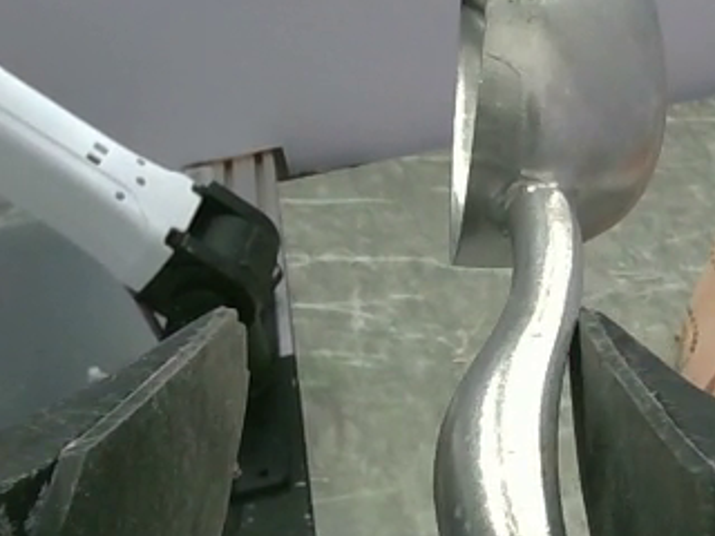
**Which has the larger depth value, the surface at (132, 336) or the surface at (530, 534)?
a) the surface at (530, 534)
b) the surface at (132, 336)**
b

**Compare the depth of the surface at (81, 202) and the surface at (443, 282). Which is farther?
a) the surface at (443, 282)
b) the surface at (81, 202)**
a

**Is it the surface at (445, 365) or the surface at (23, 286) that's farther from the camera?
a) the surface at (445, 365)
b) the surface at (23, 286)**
b

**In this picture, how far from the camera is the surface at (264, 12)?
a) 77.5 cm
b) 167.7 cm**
a

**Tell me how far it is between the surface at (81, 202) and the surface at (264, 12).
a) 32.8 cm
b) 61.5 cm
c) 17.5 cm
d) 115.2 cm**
a

